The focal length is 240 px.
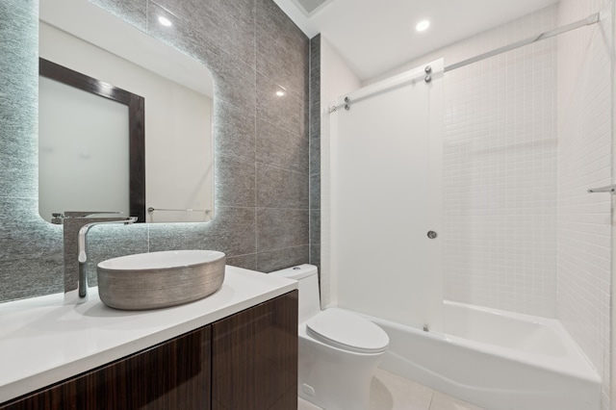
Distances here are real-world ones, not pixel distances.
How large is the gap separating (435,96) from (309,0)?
3.64 feet

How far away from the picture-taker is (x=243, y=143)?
1411mm

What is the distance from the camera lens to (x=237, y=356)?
68 centimetres

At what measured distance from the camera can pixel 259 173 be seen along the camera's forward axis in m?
1.51

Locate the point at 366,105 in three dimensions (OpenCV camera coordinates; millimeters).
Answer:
(453, -775, 1834)

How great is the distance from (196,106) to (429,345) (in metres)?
1.95

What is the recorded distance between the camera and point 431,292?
5.02 feet

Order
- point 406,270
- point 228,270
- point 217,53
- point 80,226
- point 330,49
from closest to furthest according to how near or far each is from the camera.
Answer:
point 80,226 < point 228,270 < point 217,53 < point 406,270 < point 330,49

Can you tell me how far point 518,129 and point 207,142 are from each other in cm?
221

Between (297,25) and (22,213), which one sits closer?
(22,213)

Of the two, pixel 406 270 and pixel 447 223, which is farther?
pixel 447 223

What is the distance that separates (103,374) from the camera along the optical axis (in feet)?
1.47

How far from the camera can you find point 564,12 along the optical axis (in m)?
1.56

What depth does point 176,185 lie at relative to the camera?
44.9 inches

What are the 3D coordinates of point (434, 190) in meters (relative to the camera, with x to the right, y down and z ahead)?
(0.81, -0.10, 1.51)

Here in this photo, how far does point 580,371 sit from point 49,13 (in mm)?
2629

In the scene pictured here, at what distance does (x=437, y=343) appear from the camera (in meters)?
1.46

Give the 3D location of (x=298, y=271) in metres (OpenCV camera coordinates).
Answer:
(-0.06, 0.45, 1.60)

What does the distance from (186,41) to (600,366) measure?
2.49 metres

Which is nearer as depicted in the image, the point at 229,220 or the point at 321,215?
the point at 229,220

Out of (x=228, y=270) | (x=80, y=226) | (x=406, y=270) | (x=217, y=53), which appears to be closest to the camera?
(x=80, y=226)

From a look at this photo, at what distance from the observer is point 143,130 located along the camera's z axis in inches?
40.4

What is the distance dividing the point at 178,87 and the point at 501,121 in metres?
2.26
